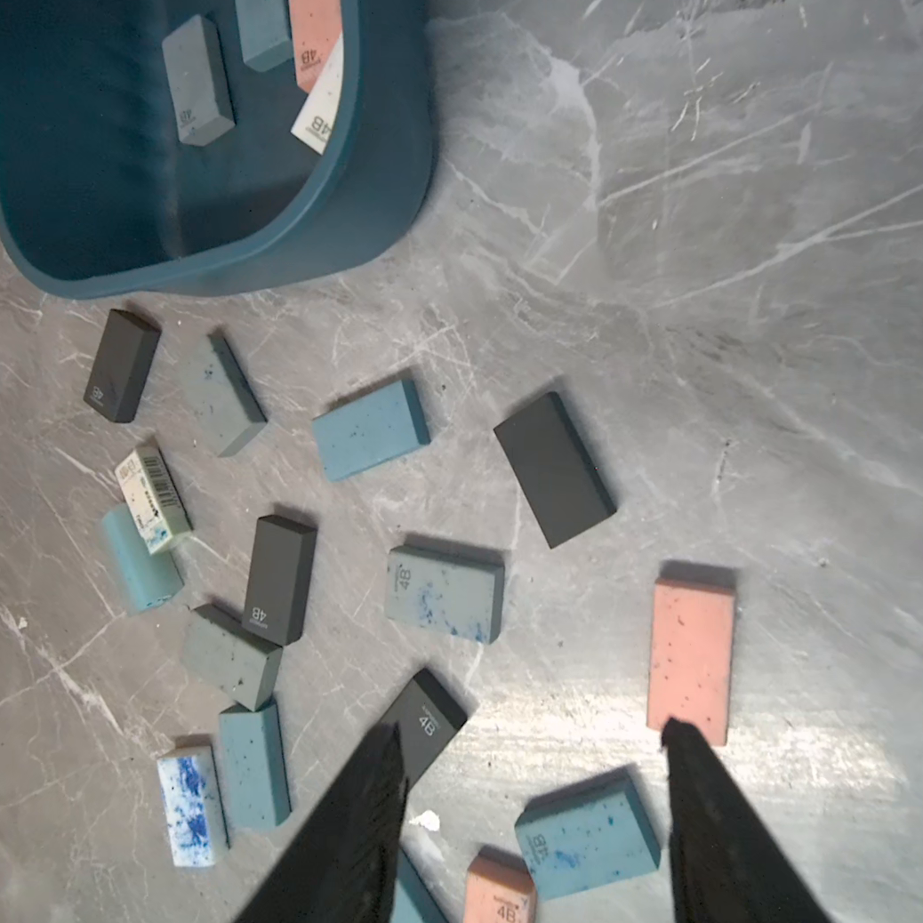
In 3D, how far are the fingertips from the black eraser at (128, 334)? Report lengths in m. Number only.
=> 0.273
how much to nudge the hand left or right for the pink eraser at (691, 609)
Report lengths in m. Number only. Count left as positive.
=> -0.048
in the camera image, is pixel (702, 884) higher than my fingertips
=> no
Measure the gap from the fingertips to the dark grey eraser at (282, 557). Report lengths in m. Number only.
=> 0.181
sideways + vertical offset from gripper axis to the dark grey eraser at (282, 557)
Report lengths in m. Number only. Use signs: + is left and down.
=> 0.104, 0.069
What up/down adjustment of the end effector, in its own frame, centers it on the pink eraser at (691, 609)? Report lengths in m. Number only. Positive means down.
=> 0.046
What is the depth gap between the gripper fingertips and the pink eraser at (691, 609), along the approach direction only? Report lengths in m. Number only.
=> 0.081
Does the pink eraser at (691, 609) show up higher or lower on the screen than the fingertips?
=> higher
